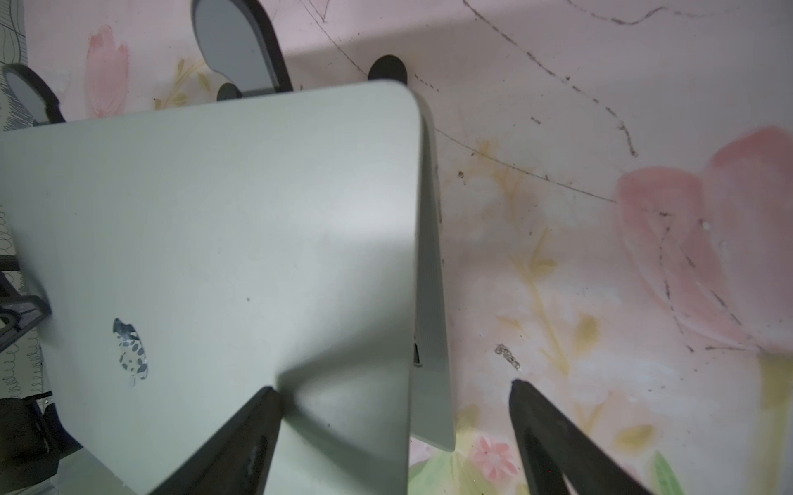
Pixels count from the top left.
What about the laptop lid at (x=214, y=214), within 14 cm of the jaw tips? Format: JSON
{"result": true}
